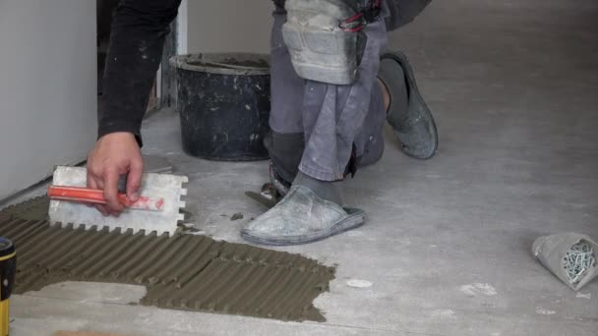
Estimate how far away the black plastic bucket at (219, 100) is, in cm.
390.1
